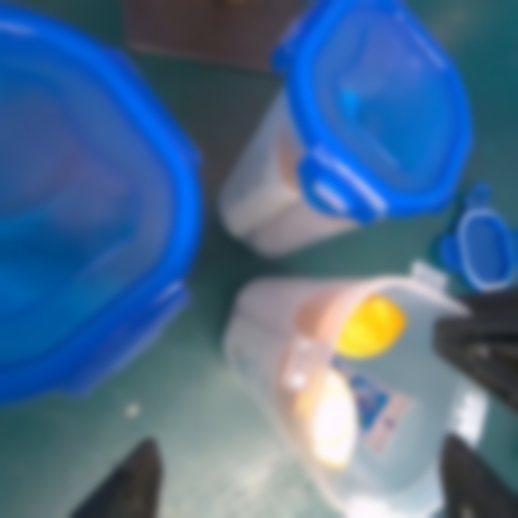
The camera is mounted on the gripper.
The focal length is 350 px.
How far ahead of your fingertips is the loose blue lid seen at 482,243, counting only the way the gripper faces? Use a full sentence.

The forward distance from the fingertips along the gripper's axis to the loose blue lid seen at 482,243 is 259 millimeters.

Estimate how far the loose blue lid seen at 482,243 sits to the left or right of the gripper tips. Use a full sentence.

Lining my fingers up with the loose blue lid seen at 482,243 takes a sideways move of 188 millimeters to the right.

